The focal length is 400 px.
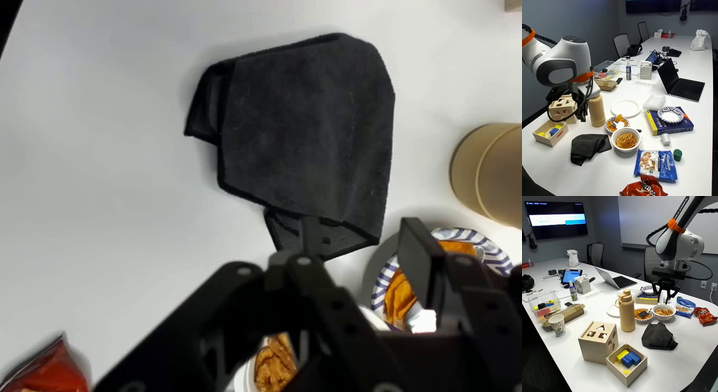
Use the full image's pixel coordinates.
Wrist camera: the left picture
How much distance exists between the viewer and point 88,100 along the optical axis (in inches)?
13.89

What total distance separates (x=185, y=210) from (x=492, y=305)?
0.31 m

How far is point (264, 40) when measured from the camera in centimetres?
35.2

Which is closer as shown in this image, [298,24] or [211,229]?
[298,24]

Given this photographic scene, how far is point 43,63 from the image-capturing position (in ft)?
1.13

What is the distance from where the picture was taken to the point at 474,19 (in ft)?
1.19

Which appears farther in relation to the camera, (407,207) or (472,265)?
(407,207)

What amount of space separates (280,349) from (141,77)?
0.922ft

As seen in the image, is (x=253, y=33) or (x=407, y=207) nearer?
(x=253, y=33)

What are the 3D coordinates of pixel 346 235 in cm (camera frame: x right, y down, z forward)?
(8.4, 3.9, 38.7)

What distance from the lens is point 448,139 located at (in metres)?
0.38

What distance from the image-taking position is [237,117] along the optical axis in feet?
1.13

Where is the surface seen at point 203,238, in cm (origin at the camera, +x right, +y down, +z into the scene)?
(-5.5, 4.0, 38.6)

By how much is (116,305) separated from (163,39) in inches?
9.84

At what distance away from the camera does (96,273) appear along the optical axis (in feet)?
1.26

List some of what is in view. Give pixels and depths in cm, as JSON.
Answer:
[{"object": "towel", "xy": [307, 128], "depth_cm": 34.4}]

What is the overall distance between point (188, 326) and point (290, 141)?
10.58 inches

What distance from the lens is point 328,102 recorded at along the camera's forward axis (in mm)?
347
